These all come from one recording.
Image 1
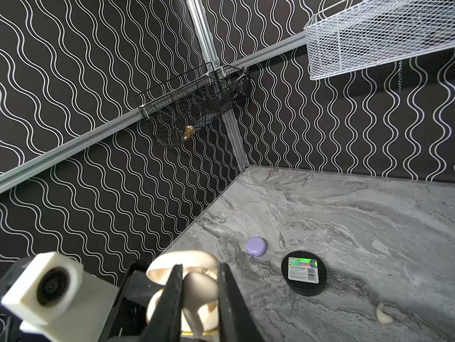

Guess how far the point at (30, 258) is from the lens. 11.8 centimeters.
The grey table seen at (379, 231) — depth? 46.7 centimeters.
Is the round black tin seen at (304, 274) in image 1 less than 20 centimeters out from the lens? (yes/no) No.
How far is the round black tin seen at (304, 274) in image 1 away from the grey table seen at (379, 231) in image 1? 20.0 centimeters.
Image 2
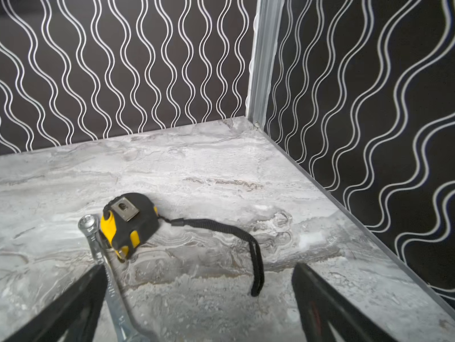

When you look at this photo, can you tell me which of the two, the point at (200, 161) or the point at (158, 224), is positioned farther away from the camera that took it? The point at (200, 161).
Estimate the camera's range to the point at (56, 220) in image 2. 23.1 centimeters.
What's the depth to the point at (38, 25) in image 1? 35.6 centimeters.
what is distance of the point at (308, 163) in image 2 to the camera 40.5 centimeters.
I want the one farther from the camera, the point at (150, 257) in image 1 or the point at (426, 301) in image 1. The point at (150, 257) in image 1.
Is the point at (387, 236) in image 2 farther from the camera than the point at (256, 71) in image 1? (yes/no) No.
